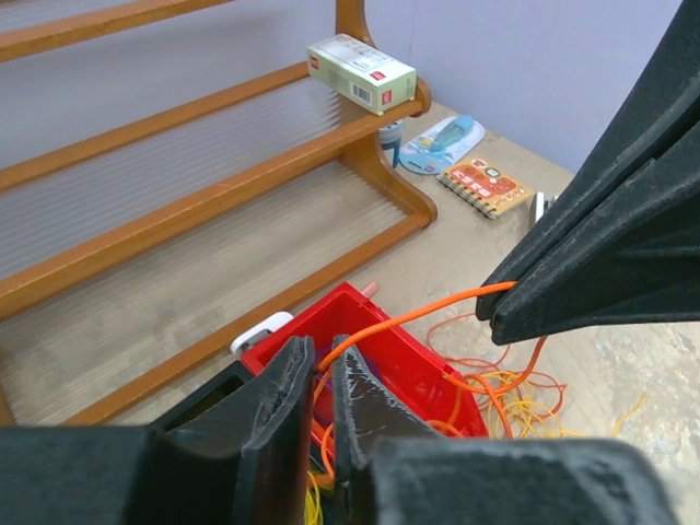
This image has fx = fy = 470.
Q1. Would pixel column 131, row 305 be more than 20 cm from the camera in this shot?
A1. Yep.

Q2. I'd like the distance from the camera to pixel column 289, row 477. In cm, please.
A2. About 6.6 cm.

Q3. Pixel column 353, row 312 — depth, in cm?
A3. About 43.2 cm.

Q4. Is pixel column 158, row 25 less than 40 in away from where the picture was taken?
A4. Yep.

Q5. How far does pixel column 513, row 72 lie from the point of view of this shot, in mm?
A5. About 706 mm.

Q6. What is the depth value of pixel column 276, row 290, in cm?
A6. About 52.5 cm.

